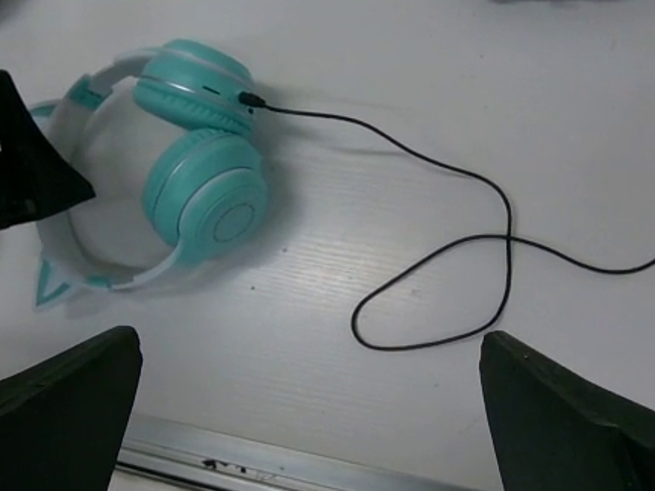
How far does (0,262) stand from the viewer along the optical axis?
0.501m

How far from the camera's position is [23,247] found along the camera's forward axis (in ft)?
1.628

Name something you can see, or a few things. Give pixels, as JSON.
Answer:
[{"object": "thin black cable", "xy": [510, 237]}]

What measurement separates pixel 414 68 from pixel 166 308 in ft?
0.828

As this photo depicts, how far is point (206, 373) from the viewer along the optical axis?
0.431m

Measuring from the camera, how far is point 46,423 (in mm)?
101

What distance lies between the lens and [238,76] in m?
0.400

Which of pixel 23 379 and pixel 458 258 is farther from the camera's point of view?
pixel 458 258

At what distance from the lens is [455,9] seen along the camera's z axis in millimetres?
421

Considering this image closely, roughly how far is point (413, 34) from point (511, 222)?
0.501 ft

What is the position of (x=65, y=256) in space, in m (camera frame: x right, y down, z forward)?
(-0.201, 0.009, 0.456)

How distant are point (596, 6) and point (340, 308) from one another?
26.2 cm

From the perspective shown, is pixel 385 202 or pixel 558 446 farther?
pixel 385 202

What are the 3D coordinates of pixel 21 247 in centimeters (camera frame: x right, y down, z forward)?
(-25.6, 0.2, 49.7)

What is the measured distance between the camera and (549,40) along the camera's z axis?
398mm

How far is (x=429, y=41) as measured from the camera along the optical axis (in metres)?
0.422

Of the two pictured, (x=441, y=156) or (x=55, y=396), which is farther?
(x=441, y=156)

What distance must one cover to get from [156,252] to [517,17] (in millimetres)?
310
